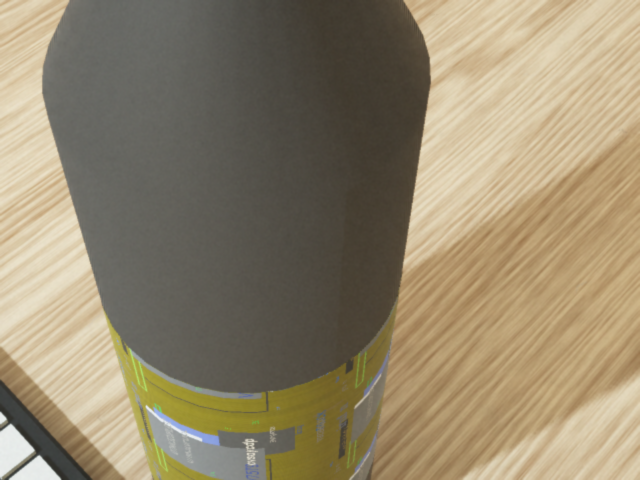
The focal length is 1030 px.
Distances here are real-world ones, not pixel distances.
The vector from point (254, 25) to point (42, 426) has a length of 0.27 m.
Of the two, point (522, 5) and point (256, 429), the one nearest the camera is point (256, 429).
The real-world distance between point (197, 117) and point (522, 5) is approximately 0.43 m.
Out of point (379, 304) and point (174, 458), the one further from the camera is point (174, 458).
The distance from the camera to point (197, 117) is 0.20 m.
The camera is separated from point (254, 25) by 0.19 m.
Measured from the camera, point (42, 426) is 0.42 m away.
